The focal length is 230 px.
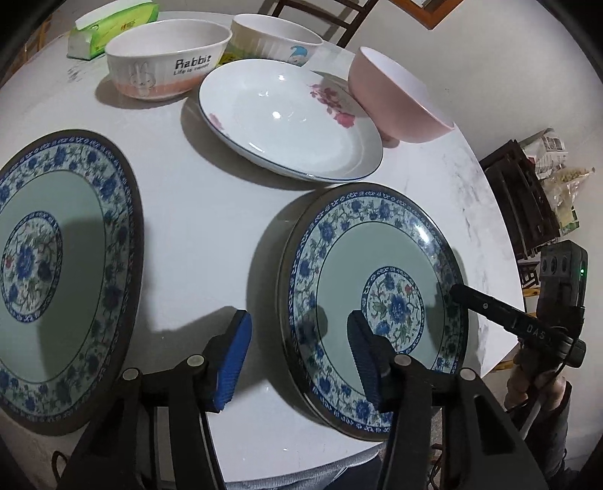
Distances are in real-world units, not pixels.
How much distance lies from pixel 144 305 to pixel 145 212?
5.7 centimetres

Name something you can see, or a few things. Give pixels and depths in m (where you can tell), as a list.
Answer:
- white flowered plate [286,117]: 0.197 m
- pink bowl [399,101]: 0.175 m
- ribbed bowl [271,38]
- green tissue pack [109,28]
- Rabbit bowl [165,63]

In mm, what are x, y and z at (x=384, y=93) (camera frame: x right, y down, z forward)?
(83, -161, 177)

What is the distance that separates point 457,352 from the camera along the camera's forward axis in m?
0.168

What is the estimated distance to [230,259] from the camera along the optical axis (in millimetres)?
134

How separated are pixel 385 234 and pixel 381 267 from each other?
30mm

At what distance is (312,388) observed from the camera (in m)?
0.109

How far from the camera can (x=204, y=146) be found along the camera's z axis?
0.150 meters

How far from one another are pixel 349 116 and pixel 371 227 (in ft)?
0.441

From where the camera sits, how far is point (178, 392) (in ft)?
0.191

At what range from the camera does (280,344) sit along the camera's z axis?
5.08 inches

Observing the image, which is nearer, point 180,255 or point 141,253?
point 141,253

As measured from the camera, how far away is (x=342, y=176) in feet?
0.566

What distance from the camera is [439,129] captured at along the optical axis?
0.624 feet

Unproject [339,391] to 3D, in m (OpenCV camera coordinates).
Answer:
(0.024, 0.081, 0.121)

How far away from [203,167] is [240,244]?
64 mm

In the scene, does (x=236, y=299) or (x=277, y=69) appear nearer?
(x=236, y=299)

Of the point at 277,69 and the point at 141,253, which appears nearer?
the point at 141,253
